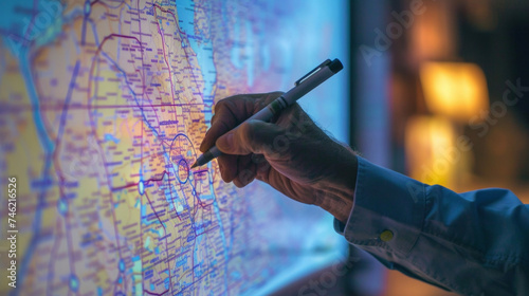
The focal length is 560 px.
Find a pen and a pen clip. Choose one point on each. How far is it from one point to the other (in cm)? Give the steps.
Pen: pixel (285, 99), depth ≈ 42.1 cm
Pen clip: pixel (312, 72), depth ≈ 42.3 cm
Difference in the image plane ≈ 3.0 cm
Depth difference = 42.3 - 42.1 = 0.2 cm
Total distance = √(difference in the image plane² + depth difference²) = √(3.0² + 0.2²) = 3.0 cm
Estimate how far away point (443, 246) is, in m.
0.420
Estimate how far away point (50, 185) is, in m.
0.306
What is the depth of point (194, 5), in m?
0.423
